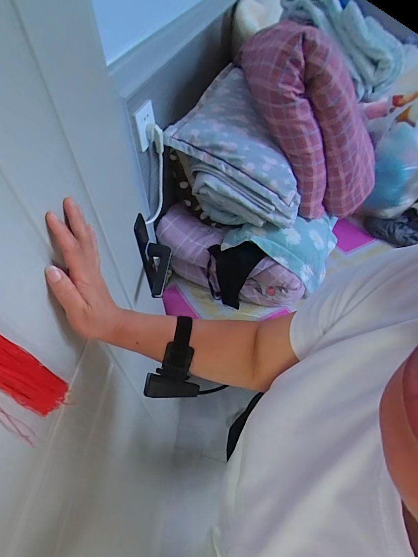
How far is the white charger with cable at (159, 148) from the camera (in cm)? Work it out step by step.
Endpoints: (154, 123), (153, 223)
True size ≈ 25.4 cm
Size in pixels = √((154 − 153)² + (223 − 123)²) = 100 px
Focal length ≈ 310 px
Distance = focal length × true size ÷ size in pixels = 310 × 25.4 ÷ 100 = 78.7 cm
